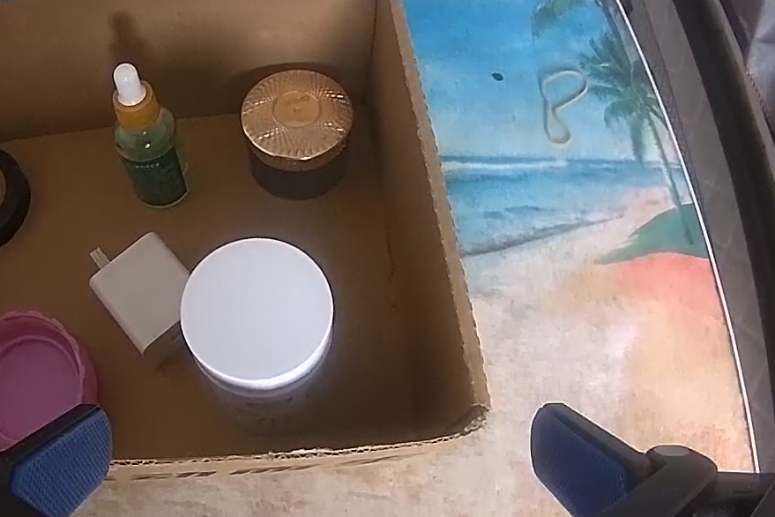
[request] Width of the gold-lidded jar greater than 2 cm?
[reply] yes
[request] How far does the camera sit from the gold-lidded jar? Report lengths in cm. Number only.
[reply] 31.9
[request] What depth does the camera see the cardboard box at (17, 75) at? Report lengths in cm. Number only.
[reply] 31.5
